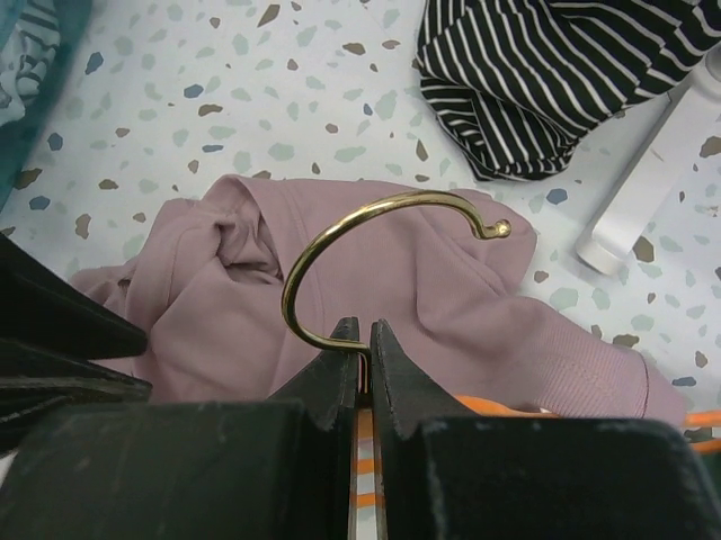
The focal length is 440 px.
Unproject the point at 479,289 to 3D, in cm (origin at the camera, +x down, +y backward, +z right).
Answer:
(0.8, -26.8, 6.6)

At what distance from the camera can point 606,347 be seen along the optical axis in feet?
0.82

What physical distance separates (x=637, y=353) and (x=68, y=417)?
294 millimetres

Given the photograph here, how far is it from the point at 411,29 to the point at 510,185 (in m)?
0.15

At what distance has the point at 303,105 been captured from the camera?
34.7 centimetres

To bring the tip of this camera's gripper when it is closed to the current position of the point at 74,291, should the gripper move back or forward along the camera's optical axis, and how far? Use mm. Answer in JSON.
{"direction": "forward", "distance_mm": 18}

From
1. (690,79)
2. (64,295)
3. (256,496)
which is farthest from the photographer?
(690,79)

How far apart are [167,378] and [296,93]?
0.760 ft

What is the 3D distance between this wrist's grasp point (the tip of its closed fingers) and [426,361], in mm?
143

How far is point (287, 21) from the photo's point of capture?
363 mm

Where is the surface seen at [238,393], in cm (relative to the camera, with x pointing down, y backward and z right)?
(7.0, -26.4, -7.8)

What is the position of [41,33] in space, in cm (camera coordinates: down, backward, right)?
(-18.4, -33.0, -24.7)

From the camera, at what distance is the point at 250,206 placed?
0.30m

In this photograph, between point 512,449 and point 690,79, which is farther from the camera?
point 690,79

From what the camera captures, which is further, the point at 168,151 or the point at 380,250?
the point at 168,151

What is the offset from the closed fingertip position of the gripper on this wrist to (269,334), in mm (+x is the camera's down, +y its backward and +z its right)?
(17, -114, -58)

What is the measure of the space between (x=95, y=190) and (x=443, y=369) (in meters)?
0.29

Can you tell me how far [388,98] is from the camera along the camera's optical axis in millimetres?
346

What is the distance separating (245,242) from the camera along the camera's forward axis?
280mm

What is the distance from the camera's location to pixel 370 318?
285mm

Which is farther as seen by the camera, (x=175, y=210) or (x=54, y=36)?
(x=54, y=36)

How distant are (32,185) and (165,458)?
0.40 meters

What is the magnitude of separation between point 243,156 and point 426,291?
0.585ft

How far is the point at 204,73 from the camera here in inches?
13.96

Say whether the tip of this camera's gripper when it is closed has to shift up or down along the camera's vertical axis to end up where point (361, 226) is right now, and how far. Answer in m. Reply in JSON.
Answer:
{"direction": "up", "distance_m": 0.051}

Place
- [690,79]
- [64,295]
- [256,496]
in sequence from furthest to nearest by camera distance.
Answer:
[690,79]
[64,295]
[256,496]

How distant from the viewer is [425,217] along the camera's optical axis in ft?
0.91
